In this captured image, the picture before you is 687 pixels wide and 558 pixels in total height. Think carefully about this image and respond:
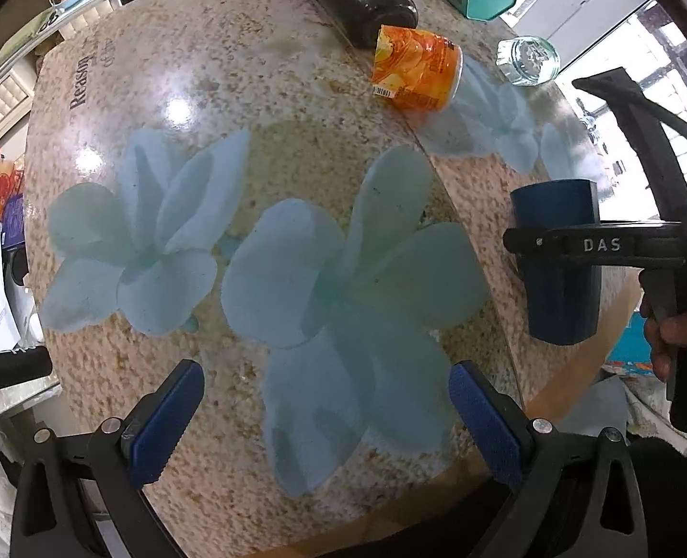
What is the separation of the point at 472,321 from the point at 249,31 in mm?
311

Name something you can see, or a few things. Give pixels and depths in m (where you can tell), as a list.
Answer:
- cup (560, 295): 0.172 m
- orange can (416, 68): 0.154 m
- table (192, 94): 0.171 m
- glass jar (527, 59)

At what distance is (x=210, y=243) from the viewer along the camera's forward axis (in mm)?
167

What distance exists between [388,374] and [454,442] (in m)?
0.085

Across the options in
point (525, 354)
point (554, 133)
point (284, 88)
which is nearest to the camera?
point (284, 88)

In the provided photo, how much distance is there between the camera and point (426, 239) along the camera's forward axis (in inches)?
7.74

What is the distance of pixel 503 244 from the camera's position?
21.2 centimetres

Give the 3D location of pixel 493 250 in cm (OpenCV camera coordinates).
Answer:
(11.7, -2.2, 20.9)

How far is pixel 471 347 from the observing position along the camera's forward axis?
0.197 m

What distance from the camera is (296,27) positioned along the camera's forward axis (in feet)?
0.642

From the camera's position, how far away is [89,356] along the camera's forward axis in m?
0.140

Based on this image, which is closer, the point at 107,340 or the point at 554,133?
the point at 107,340

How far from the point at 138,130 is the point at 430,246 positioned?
234mm

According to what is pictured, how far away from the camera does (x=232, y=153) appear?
0.572 ft

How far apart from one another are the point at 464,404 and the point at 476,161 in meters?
0.198

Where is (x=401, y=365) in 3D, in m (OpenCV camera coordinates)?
(0.039, 0.056, 0.185)

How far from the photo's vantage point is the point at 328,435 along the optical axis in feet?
0.558

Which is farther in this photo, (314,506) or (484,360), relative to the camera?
(484,360)
